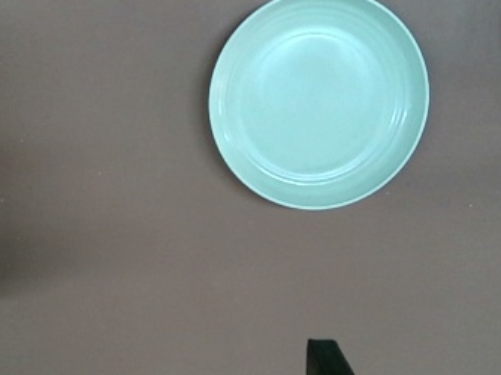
Estimate how far from the lens the mint-green plate at (317, 84) is. Tell me briefly. Answer: 53 centimeters or so.
Relative to where the hand is now, is the mint-green plate at (317, 84) left or right? Tell me briefly. Answer: Looks like right.
